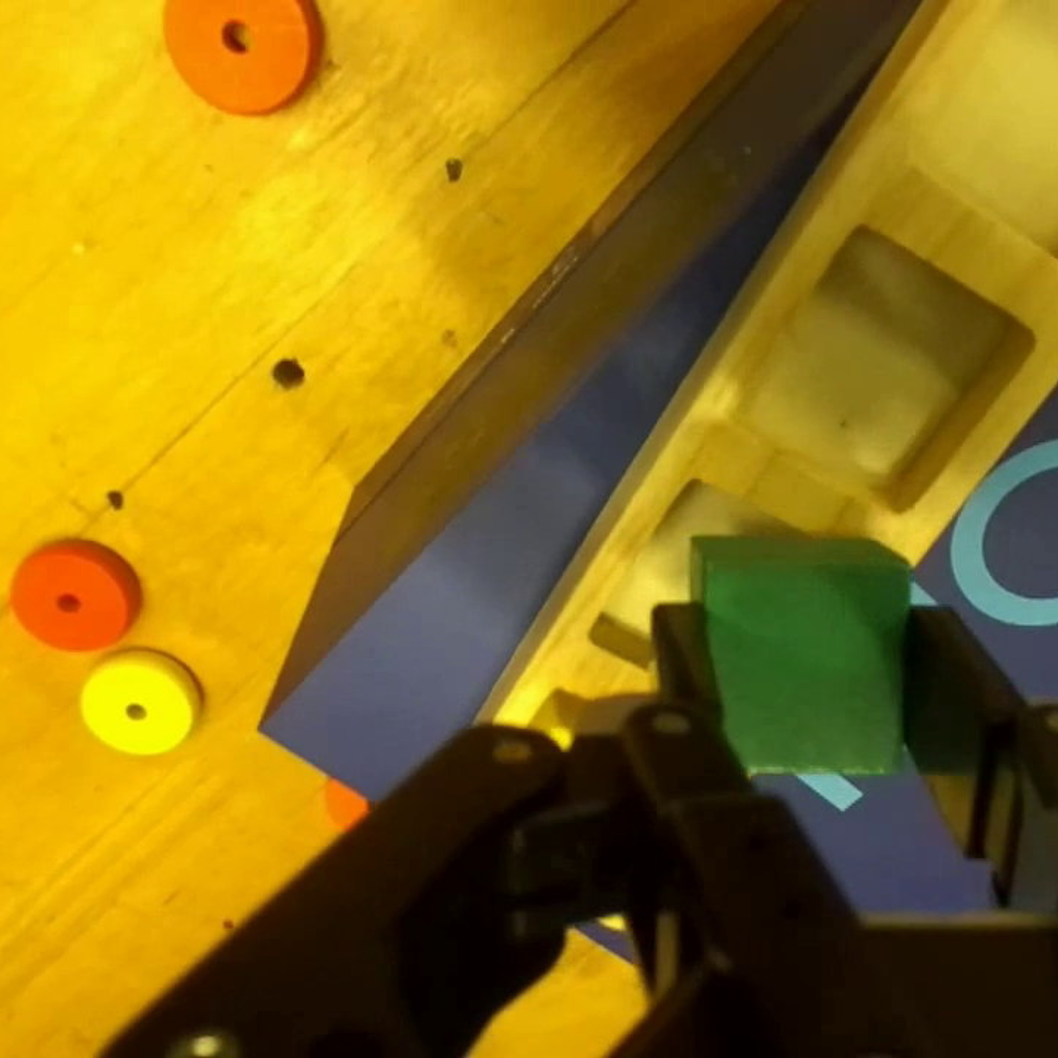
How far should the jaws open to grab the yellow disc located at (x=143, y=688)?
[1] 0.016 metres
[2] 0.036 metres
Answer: [2] 0.036 metres
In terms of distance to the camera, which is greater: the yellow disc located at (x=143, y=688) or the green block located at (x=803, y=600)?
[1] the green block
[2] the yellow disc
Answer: [2] the yellow disc
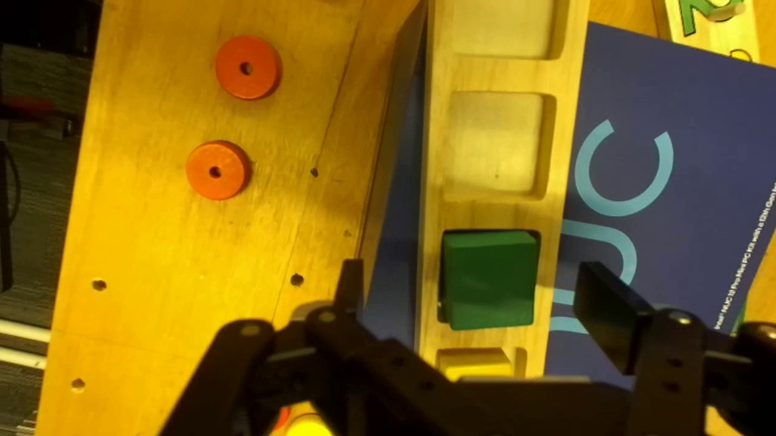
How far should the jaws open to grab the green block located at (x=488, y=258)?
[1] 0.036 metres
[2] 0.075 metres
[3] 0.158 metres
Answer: [1] 0.036 metres
